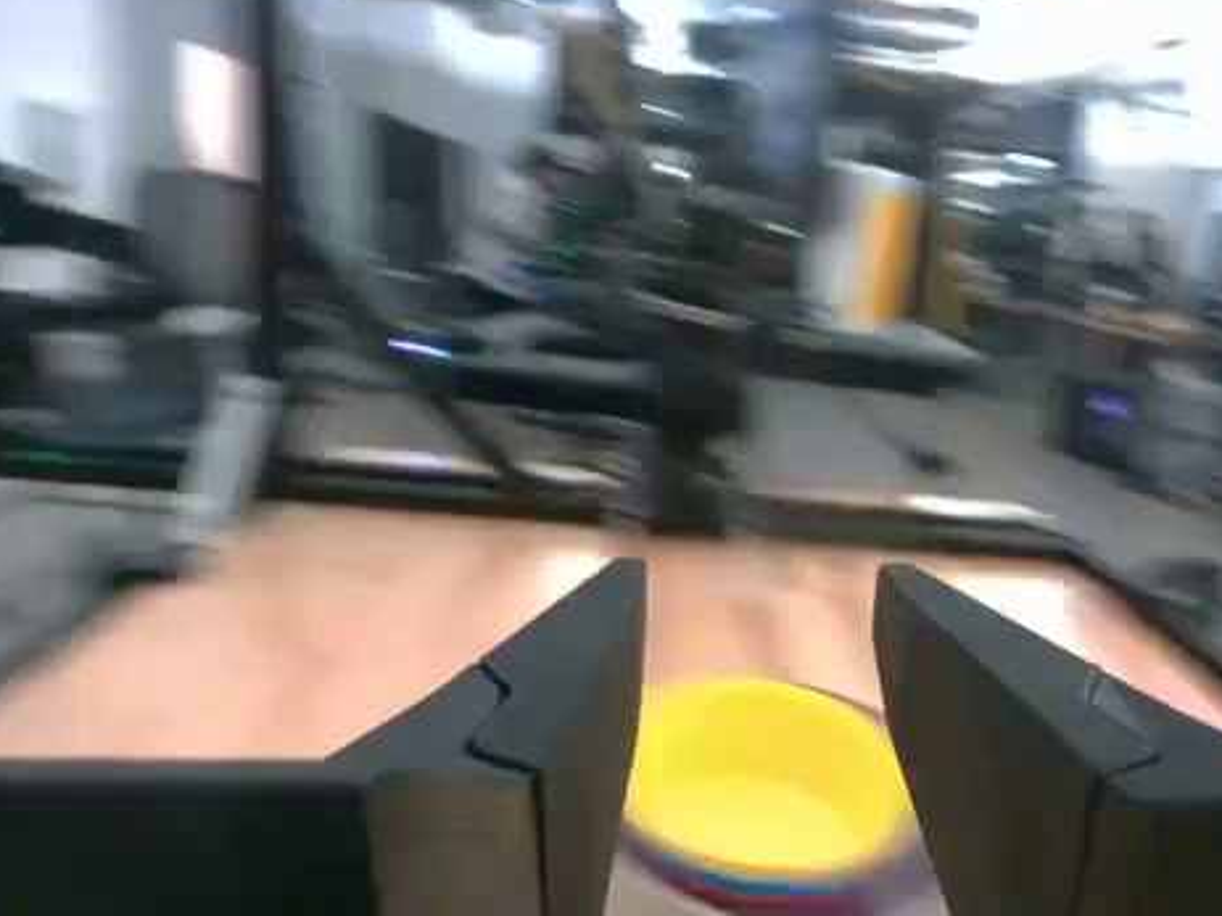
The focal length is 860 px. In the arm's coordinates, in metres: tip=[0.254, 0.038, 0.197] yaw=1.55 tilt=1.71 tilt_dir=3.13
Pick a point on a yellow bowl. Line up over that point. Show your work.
Yellow bowl: pixel (764, 782)
Going straight down, the gripper lands: below the picture
Error right in the picture ≈ 0.036 m
Error up in the picture ≈ 0.221 m
Picture right, in the arm's axes = (cos(yaw), sin(yaw)) = (cos(1.55), sin(1.55)) = (0.021, 1.000)
Picture up, in the arm's axes = (-sin(yaw), cos(yaw)) = (-1.000, 0.021)
Move = error right × picture right + error up × picture up = 0.036 × (0.021, 1.000) + 0.221 × (-1.000, 0.021) = (-0.220, 0.041) m
Target = tip + move = (0.254, 0.038) + (-0.220, 0.041) = (0.034, 0.079) m
Distance to move = √((-0.220)² + 0.041²) = 0.224 m
Lined up before the move (within 0.02 m)? 0.224 ≥ 0.02, so no
